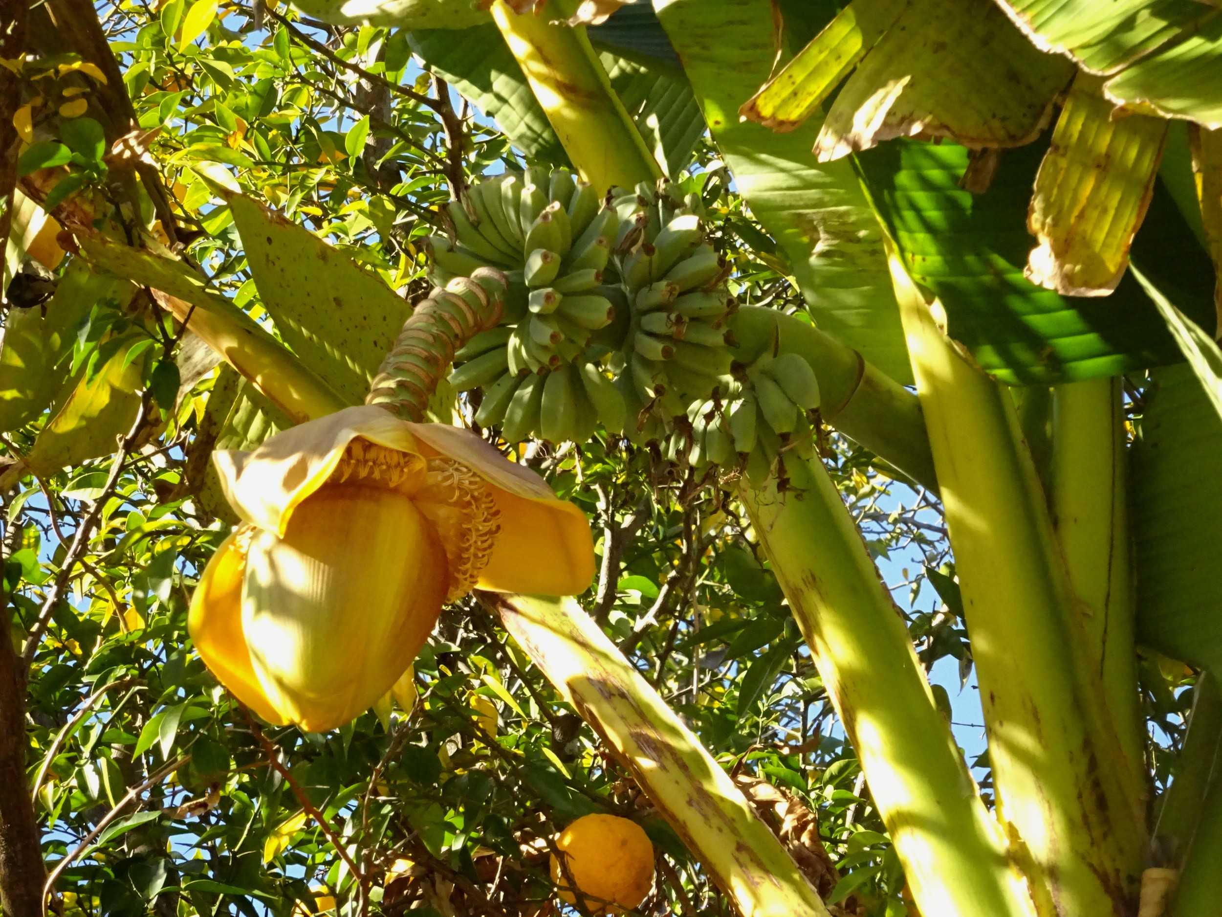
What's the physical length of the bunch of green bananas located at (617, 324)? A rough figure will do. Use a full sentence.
Lengthwise, the bunch of green bananas located at (617, 324) comes in at around 35 centimeters.
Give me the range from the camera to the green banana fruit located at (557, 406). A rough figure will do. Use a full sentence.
The green banana fruit located at (557, 406) is at a depth of 145 centimeters.
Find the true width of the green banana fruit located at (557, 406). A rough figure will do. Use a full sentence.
The breadth of the green banana fruit located at (557, 406) is about 3 centimeters.
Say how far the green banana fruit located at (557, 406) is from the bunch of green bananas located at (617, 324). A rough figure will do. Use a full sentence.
As the crow flies, the green banana fruit located at (557, 406) to the bunch of green bananas located at (617, 324) is 9 centimeters.
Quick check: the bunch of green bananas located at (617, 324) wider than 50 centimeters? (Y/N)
N
